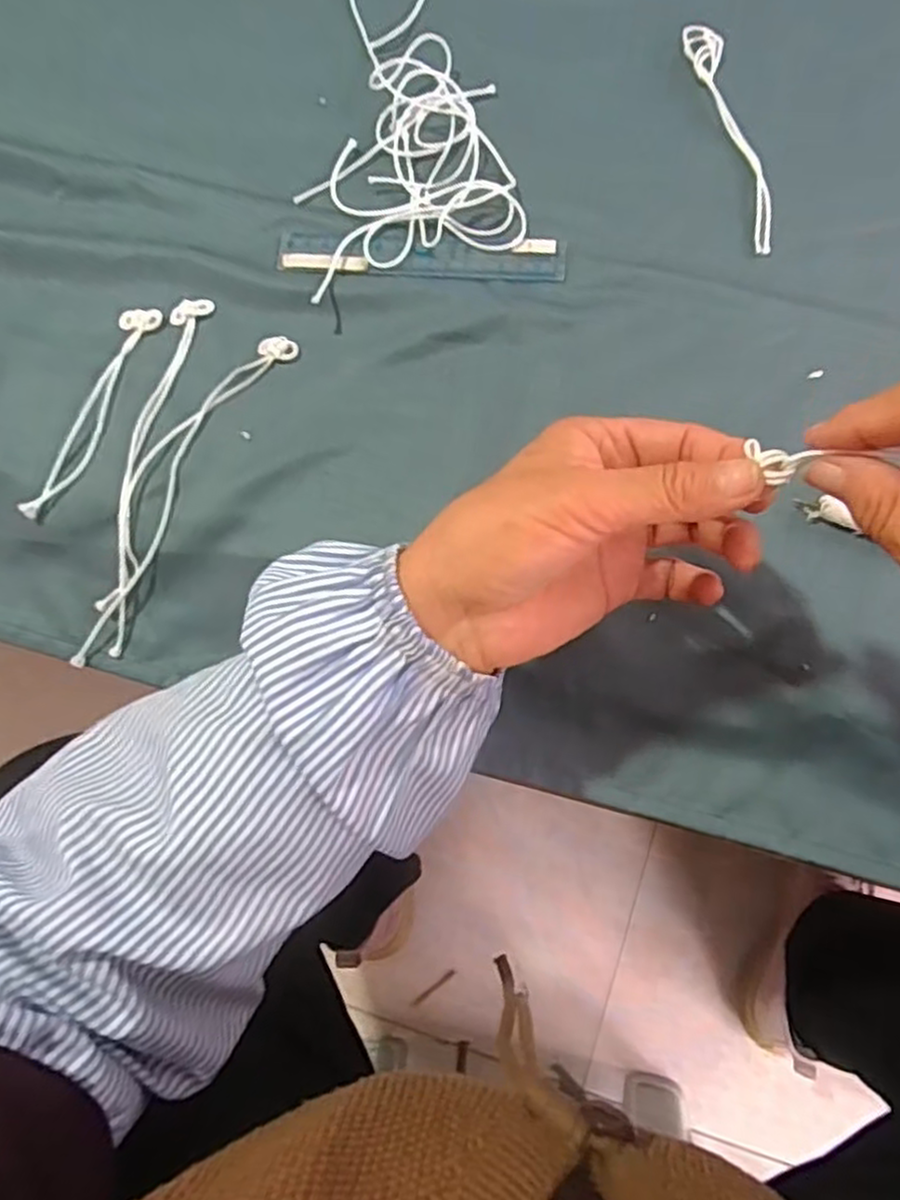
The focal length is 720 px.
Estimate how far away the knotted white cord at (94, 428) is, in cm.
36.9
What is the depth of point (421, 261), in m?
0.393
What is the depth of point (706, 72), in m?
0.398
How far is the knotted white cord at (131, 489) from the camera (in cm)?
36.3
